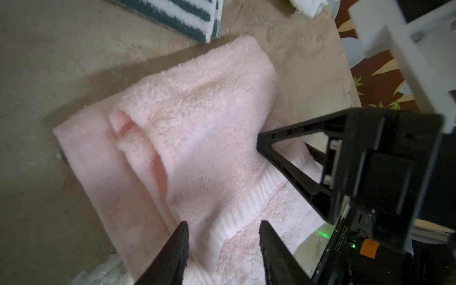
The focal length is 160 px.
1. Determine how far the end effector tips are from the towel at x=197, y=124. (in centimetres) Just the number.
6.4
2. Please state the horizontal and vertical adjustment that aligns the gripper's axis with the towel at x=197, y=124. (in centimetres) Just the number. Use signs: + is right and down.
[-1.9, -5.0]
